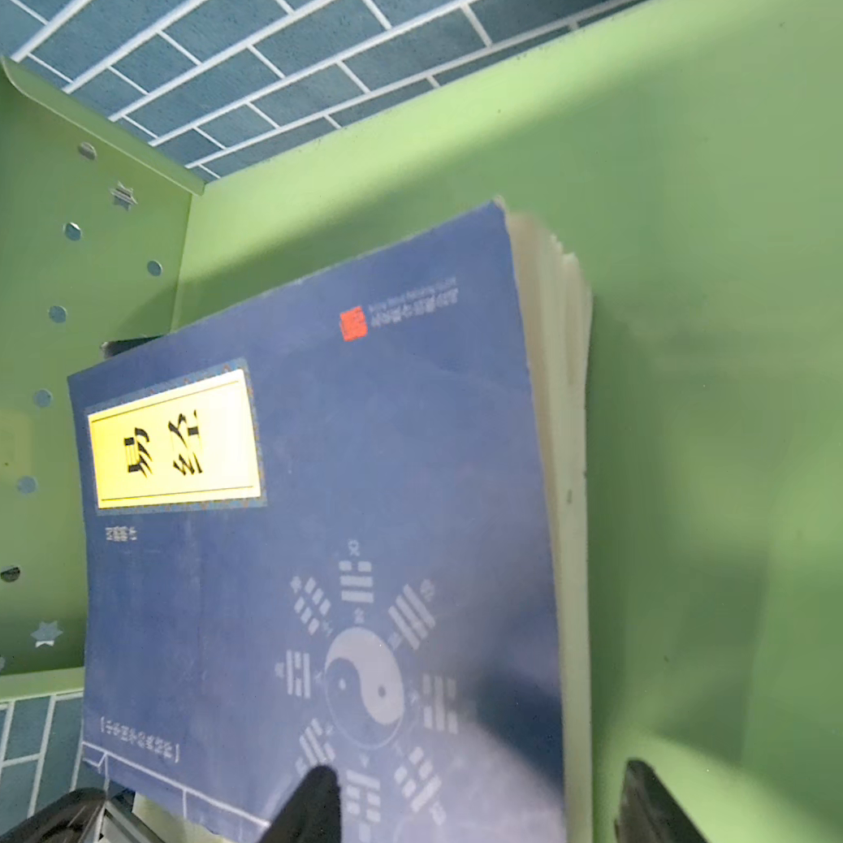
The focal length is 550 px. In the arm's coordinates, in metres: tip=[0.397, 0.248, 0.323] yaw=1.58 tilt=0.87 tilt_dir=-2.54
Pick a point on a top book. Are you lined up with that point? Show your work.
Top book: pixel (334, 450)
Where the gripper would land if lowered vertically: (466, 791)
Gap right in the picture ≈ -0.028 m
Gap up in the picture ≈ 0.059 m
Picture right, in the arm's axes = (cos(yaw), sin(yaw)) = (cos(1.58), sin(1.58)) = (-0.009, 1.000)
Picture up, in the arm's axes = (-sin(yaw), cos(yaw)) = (-1.000, -0.009)
Move = gap right × picture right + gap up × picture up = -0.028 × (-0.009, 1.000) + 0.059 × (-1.000, -0.009) = (-0.059, -0.029) m
Target = tip + move = (0.397, 0.248) + (-0.059, -0.029) = (0.338, 0.219) m
Distance to move = √((-0.059)² + (-0.029)²) = 0.066 m
Lined up (within 0.02 m)? 0.066 ≥ 0.02, so no
